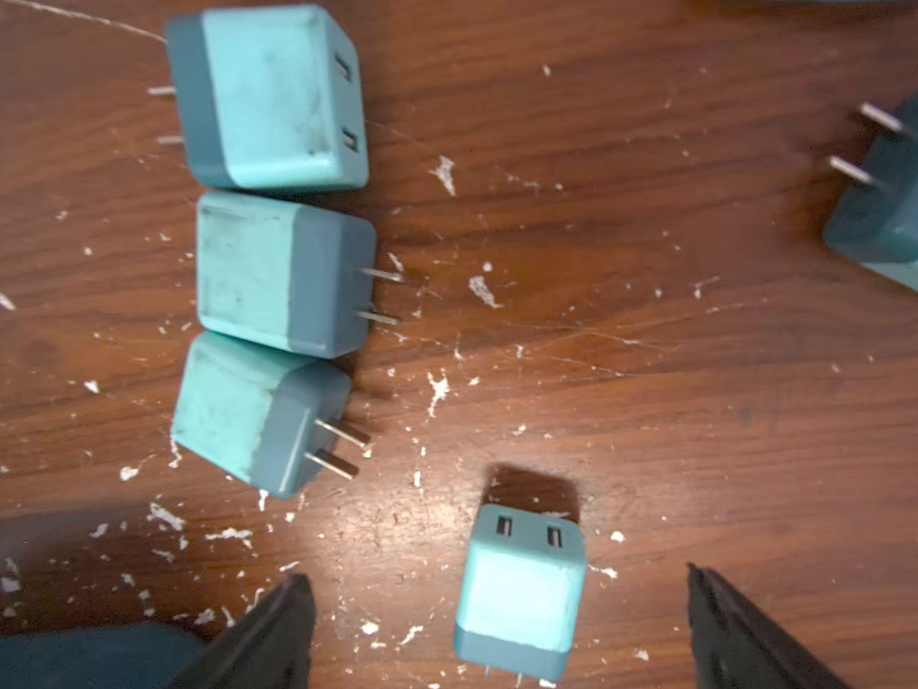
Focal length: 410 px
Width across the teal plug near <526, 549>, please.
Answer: roughly 39 millimeters
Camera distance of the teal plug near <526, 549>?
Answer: roughly 136 millimeters
